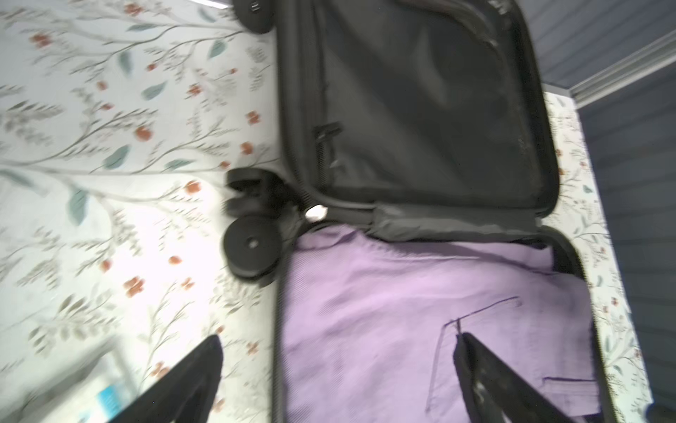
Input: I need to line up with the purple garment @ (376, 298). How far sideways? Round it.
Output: 3 centimeters to the right
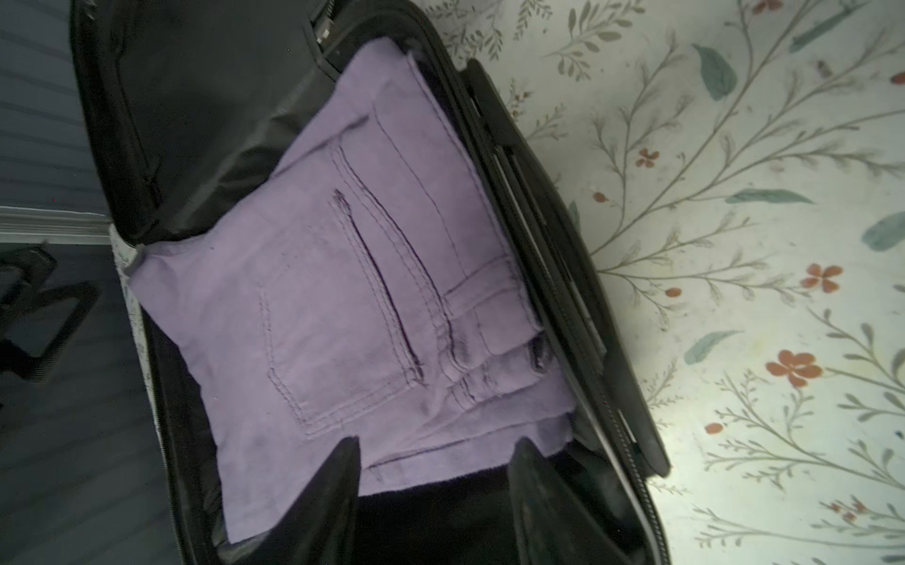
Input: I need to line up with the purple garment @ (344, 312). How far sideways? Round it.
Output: 6 centimeters to the left
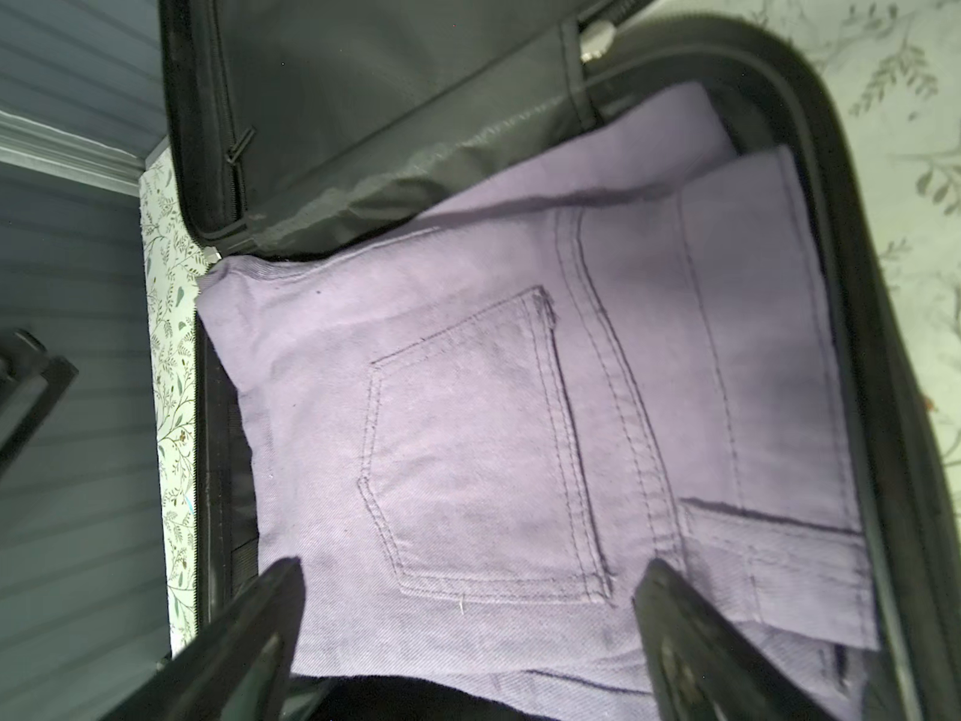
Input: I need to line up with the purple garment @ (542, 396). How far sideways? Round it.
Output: 3 centimeters to the right
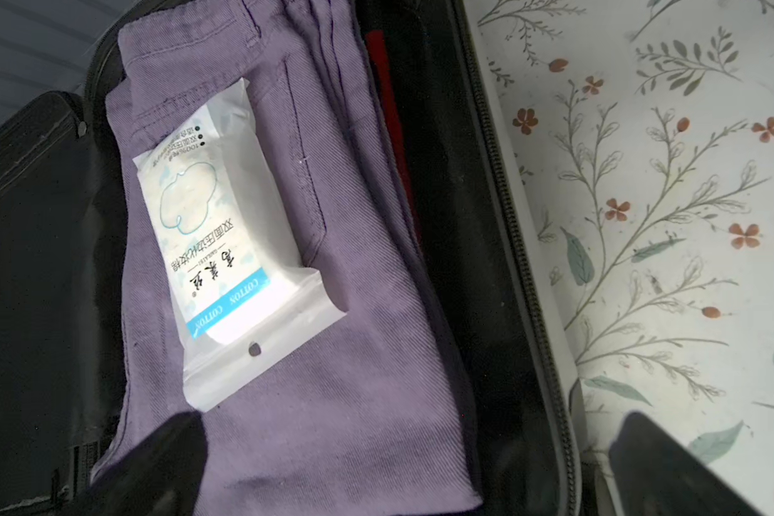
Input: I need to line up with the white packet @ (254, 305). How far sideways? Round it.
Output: 8 centimeters to the left
